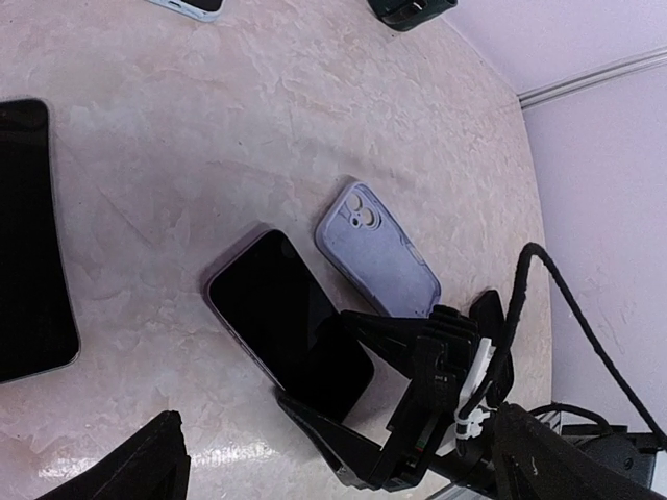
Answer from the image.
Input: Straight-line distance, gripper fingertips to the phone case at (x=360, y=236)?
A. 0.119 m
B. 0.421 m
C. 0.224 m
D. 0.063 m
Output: C
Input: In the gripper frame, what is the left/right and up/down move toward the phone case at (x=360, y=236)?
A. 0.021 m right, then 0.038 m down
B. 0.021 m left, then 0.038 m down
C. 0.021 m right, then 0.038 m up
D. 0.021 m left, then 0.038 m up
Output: A
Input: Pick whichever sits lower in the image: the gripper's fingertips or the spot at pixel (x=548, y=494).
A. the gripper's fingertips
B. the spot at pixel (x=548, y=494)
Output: B
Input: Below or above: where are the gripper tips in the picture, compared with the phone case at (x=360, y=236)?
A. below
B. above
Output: A
